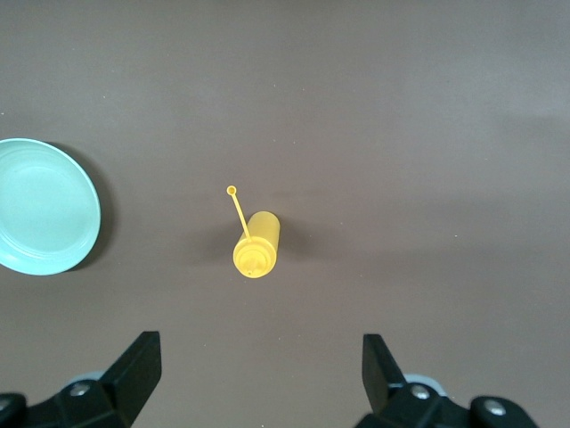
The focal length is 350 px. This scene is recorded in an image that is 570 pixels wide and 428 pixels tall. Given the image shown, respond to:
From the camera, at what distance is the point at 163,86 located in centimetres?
47.3

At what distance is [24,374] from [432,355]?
0.68 meters

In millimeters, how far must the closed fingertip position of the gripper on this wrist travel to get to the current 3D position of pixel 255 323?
398

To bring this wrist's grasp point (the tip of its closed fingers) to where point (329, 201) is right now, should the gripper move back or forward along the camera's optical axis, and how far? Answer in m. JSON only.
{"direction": "forward", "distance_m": 0.336}

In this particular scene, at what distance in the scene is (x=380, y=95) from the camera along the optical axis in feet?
1.54

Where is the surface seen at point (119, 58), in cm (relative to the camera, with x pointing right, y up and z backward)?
(-22.8, 21.4, -46.6)

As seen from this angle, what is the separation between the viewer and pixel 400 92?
0.47 metres

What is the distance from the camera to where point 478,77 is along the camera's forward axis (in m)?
0.46

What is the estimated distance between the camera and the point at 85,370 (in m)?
0.57

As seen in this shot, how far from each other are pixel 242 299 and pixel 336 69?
36.1 cm

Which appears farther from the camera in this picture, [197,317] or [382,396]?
[197,317]

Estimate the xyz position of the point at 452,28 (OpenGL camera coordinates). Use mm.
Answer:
(219, 248, -451)

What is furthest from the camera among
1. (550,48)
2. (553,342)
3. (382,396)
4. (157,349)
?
(553,342)

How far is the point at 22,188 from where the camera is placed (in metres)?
0.50

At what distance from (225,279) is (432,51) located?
0.44 metres

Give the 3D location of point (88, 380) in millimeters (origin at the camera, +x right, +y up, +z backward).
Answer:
(-64, -53, -110)

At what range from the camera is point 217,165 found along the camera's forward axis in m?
0.49

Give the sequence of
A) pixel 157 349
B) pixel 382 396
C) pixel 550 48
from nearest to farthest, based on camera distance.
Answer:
pixel 382 396, pixel 157 349, pixel 550 48

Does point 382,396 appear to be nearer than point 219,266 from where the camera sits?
Yes

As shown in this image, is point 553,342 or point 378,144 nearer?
point 378,144

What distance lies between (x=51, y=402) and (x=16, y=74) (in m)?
0.54

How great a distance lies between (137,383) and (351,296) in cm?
43.6

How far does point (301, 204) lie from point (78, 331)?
416 mm

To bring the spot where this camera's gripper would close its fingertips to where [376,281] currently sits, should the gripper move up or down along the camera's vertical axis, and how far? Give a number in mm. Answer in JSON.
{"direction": "down", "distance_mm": 40}

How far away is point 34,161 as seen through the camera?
19.26 inches

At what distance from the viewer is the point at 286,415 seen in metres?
0.58

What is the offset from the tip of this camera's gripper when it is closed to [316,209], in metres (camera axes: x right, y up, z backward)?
(0.054, 0.069, -0.339)
